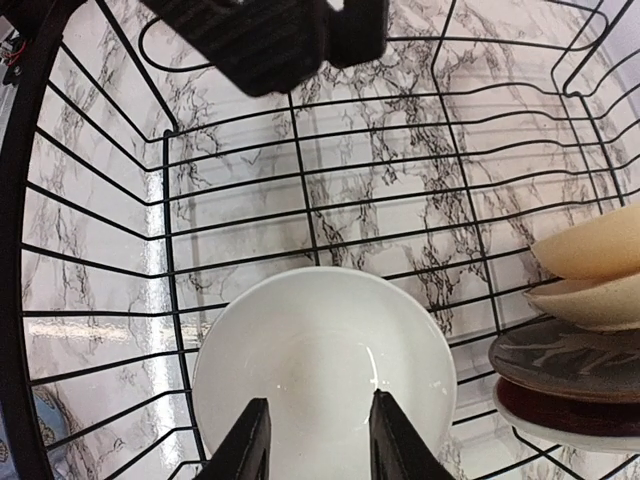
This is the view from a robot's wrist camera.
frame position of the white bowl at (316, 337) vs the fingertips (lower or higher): higher
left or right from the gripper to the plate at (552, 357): right
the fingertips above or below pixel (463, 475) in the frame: above
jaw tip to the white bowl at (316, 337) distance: 90 millimetres
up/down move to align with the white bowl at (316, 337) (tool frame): 44 millimetres down
